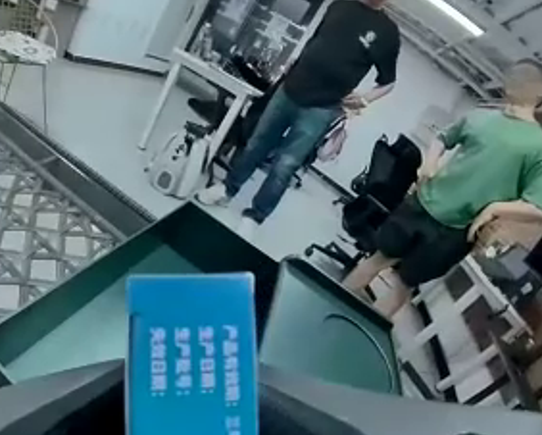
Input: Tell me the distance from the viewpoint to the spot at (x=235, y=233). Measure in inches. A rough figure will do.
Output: ~12 inches
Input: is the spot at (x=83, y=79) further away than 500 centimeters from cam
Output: nope
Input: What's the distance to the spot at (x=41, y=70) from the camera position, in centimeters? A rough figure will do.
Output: ~203 centimeters
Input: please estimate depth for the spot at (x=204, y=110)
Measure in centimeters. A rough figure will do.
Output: ~197 centimeters
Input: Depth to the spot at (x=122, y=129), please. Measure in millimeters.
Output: ~2027 millimeters
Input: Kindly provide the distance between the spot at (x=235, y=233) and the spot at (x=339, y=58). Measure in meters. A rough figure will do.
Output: ~1.39 meters
